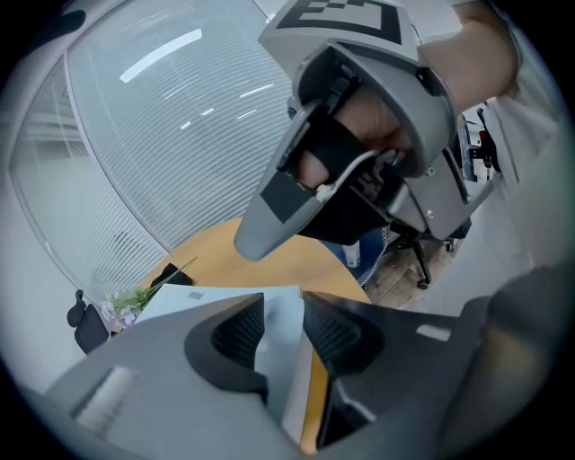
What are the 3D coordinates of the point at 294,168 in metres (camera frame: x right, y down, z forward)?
(0.007, -0.036, 0.079)

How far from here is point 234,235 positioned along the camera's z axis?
0.392 meters

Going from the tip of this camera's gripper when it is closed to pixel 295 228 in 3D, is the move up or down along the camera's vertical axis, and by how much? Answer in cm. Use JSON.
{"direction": "up", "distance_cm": 5.2}

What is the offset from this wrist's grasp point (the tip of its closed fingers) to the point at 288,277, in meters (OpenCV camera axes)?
(0.001, 0.024, 0.091)

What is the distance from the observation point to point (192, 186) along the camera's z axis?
0.537 metres

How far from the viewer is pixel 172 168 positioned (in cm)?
46.9

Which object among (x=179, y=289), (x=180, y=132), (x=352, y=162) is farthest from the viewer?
(x=180, y=132)

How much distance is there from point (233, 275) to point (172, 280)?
21.0 cm

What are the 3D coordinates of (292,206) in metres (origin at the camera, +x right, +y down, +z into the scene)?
(0.006, -0.013, 0.082)

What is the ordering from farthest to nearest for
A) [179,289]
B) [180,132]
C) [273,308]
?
[180,132], [179,289], [273,308]

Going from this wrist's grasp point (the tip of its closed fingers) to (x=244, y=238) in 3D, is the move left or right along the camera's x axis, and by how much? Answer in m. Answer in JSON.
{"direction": "left", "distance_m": 0.039}

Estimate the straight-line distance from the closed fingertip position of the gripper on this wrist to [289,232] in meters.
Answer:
0.053

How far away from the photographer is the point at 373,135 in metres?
0.068

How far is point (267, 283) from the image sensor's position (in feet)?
0.686

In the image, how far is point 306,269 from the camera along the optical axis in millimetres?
199

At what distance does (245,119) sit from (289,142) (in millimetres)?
633

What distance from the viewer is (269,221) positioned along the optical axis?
9.3 centimetres

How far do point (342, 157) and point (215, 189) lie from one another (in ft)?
2.082

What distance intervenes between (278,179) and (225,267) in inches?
10.84

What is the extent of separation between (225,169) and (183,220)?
0.322 meters

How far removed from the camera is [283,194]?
80 millimetres

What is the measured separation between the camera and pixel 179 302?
0.165 metres

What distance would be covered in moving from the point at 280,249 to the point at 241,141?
1.773ft

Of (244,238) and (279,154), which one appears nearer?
(279,154)

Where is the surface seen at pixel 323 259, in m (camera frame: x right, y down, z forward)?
(0.062, 0.049, 0.199)

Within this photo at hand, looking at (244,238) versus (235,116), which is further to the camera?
(235,116)

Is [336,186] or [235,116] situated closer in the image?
[336,186]
